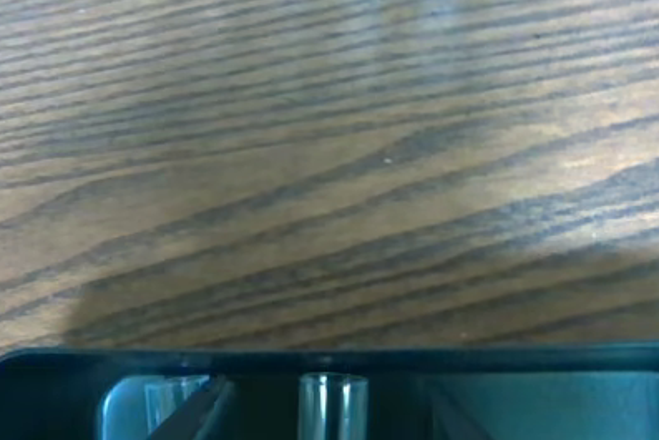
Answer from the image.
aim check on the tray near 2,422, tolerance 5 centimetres No
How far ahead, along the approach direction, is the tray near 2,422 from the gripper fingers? 1 centimetre
